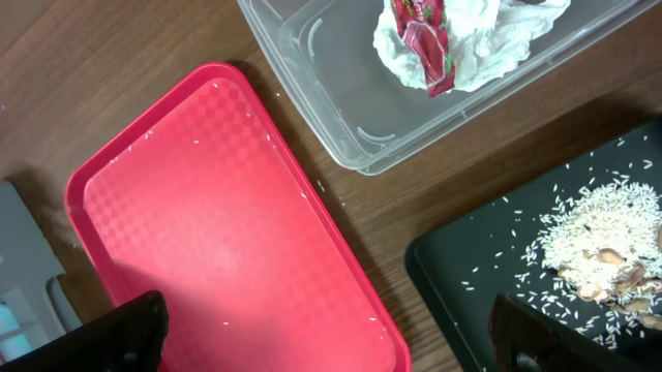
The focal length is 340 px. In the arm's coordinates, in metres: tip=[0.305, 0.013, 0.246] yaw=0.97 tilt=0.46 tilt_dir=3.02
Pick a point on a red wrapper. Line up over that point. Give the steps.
Red wrapper: pixel (421, 20)
Spot straight below the gripper: (385, 213)
Error right in the image: about 0.033 m
Error up in the image: about 0.178 m
Image right, in the arm's axes = (cos(yaw), sin(yaw)) = (cos(0.97), sin(0.97)) = (0.565, 0.825)
Image up, in the arm's axes = (-sin(yaw), cos(yaw)) = (-0.825, 0.565)
Move = error right * image right + error up * image up = 0.033 * (0.565, 0.825) + 0.178 * (-0.825, 0.565) = (-0.128, 0.128) m
New position = tip + move = (0.305, 0.013) + (-0.128, 0.128) = (0.177, 0.141) m
Distance to move = sqrt((-0.128)^2 + 0.128^2) = 0.181 m
Already lined up (within 0.02 m)? 0.181 >= 0.02, so no
